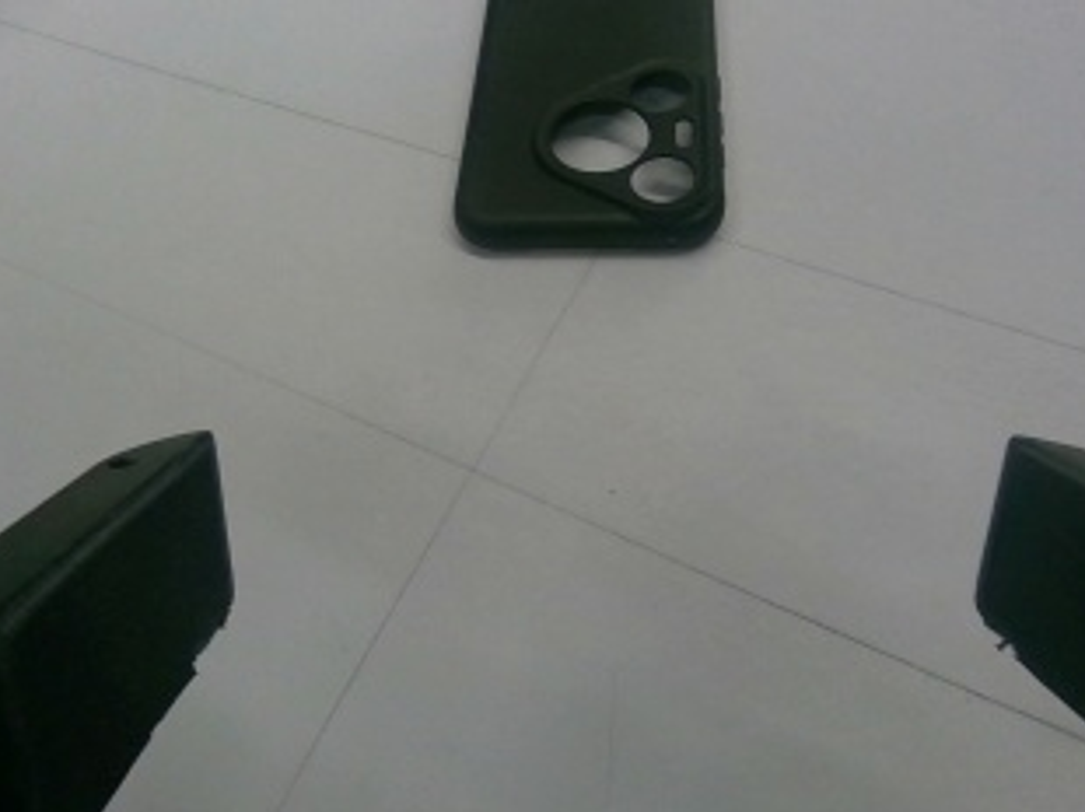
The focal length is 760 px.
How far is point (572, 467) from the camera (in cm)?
19.2
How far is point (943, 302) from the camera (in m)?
0.200
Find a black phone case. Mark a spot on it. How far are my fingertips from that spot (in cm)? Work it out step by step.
Where the fingertips would meet: at (591, 463), depth ~ 11.2 cm
Black phone case: at (575, 54), depth ~ 24.6 cm
Ahead = object depth - fingertip depth = 24.6 - 11.2 = 13.4 cm
Right of the fingertips ~ 0.6 cm
Down from the fingertips ~ -12.5 cm
Total distance = sqrt(ahead**2 + right**2 + down**2) = sqrt(13.4**2 + 0.6**2 + (-12.5)**2) = 18.3 cm
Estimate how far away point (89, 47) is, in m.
0.293
